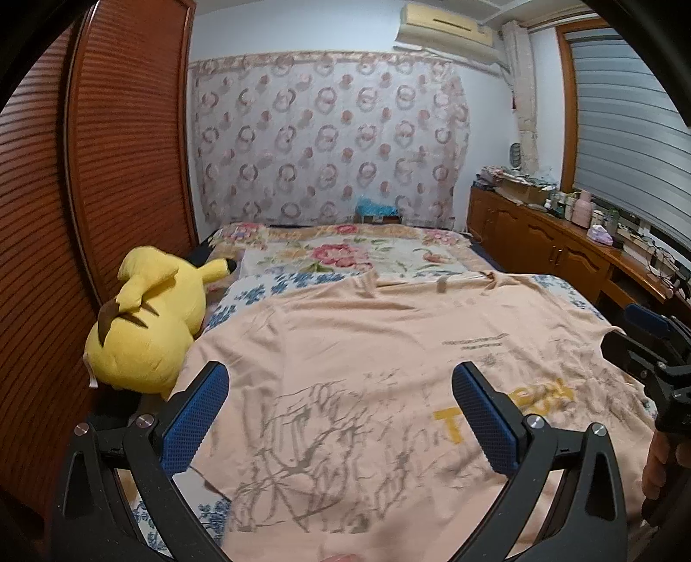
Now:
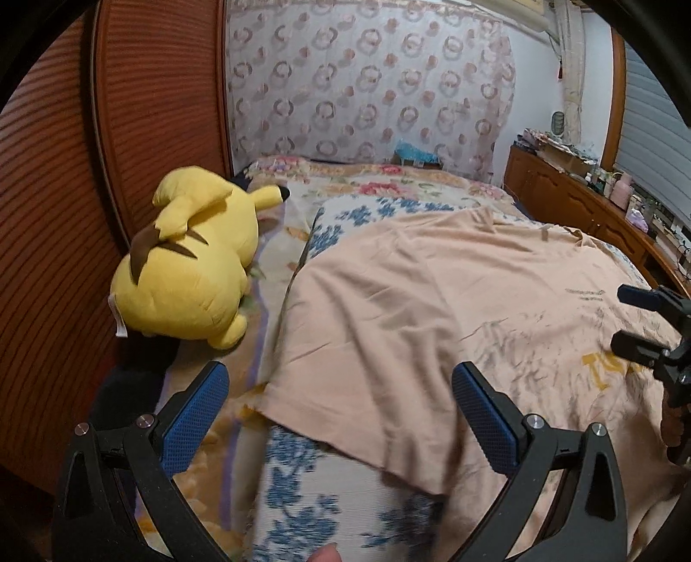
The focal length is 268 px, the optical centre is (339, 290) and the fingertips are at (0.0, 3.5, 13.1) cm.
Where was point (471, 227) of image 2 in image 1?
[352, 294]
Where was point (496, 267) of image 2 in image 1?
[359, 331]
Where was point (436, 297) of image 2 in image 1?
[280, 363]
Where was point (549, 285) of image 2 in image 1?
[419, 342]
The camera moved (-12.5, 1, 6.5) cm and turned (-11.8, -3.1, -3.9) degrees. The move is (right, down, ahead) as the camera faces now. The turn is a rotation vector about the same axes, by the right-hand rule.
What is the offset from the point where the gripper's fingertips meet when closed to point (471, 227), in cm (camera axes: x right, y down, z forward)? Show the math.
In image 1: (352, 294)
Lens distortion: too large to triangulate
Estimated depth ≈ 30.1 cm
Right of the camera ≈ 16.6 cm
Down from the camera ≈ -7.9 cm
From the fingertips = (right, down, depth) − fingertips = (16.6, -7.9, 30.1) − (0.0, 3.5, 13.1) = (16.6, -11.4, 17.0) cm
Between the fingers? no
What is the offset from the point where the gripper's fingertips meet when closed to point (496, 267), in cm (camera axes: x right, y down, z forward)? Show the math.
In image 1: (359, 331)
Lens distortion: too large to triangulate
Estimated depth ≈ 24.1 cm
Right of the camera ≈ 16.2 cm
Down from the camera ≈ -2.3 cm
From the fingertips = (right, down, depth) − fingertips = (16.2, -2.3, 24.1) − (0.0, 3.5, 13.1) = (16.2, -5.8, 11.0) cm
Between the fingers? no
